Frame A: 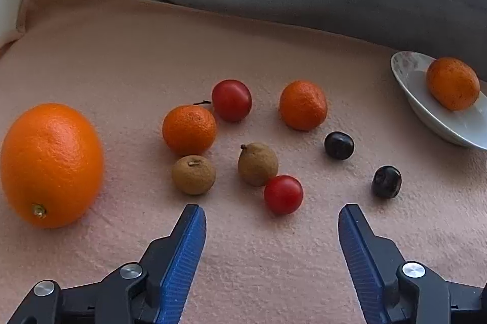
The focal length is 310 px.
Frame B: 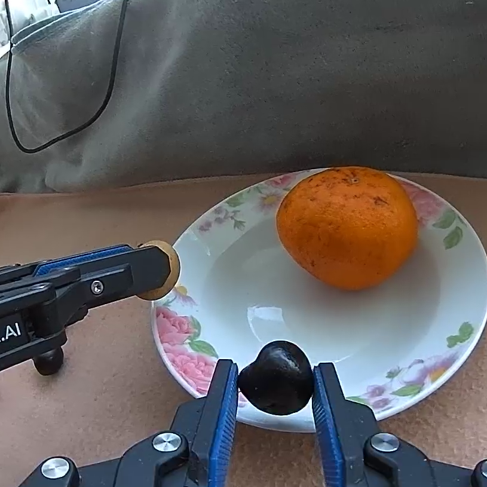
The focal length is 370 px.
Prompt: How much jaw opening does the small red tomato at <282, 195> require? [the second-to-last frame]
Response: About 2.5 cm, judging by the image.

